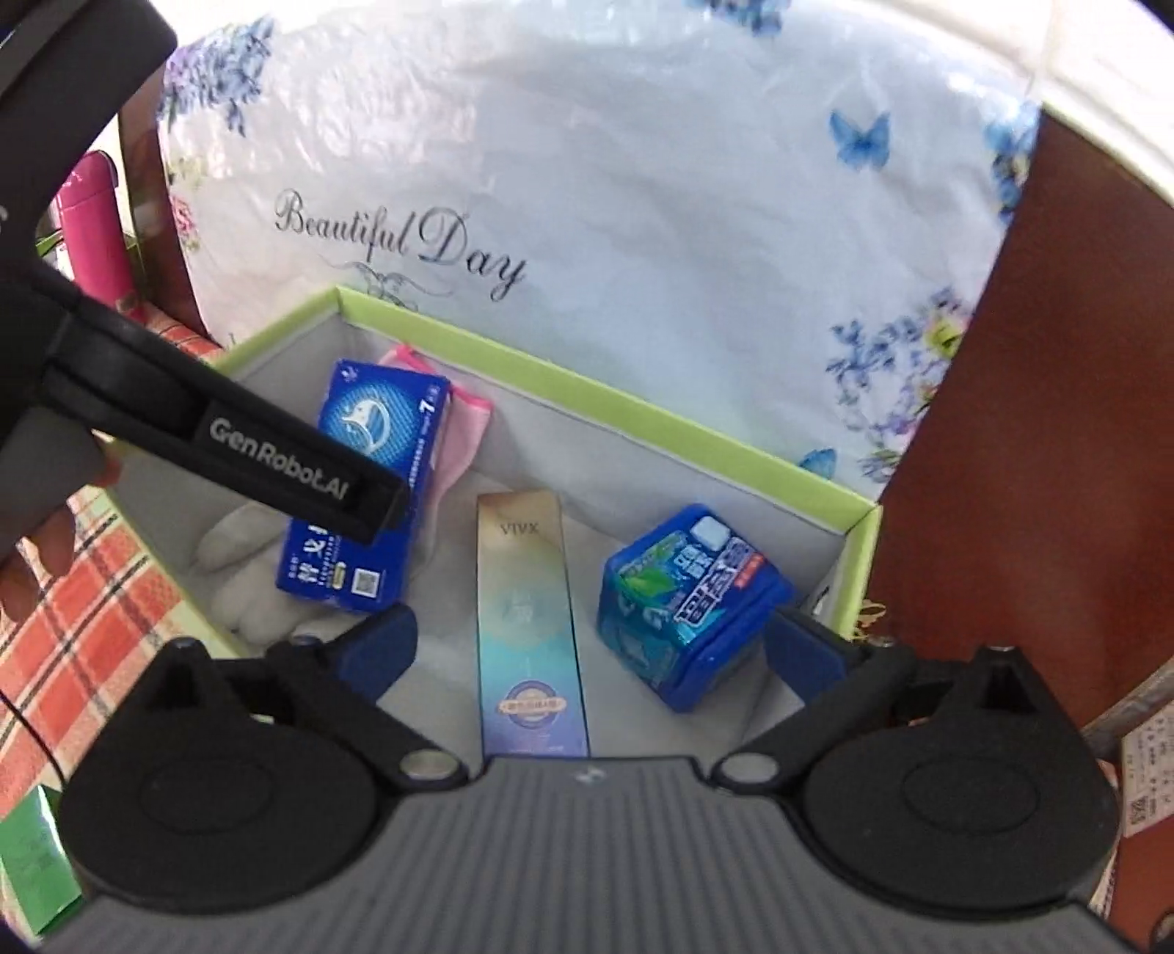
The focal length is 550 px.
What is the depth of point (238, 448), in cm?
10.7
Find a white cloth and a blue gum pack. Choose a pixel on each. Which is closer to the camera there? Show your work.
White cloth: pixel (243, 573), depth ≈ 21.5 cm
Blue gum pack: pixel (682, 595), depth ≈ 18.4 cm
Compare the depths: 18.4 < 21.5
Answer: blue gum pack
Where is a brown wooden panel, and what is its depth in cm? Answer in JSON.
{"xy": [1028, 439], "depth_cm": 13.9}
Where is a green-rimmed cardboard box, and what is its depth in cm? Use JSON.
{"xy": [660, 418], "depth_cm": 20.1}
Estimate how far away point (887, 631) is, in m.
0.218
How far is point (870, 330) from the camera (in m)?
0.149
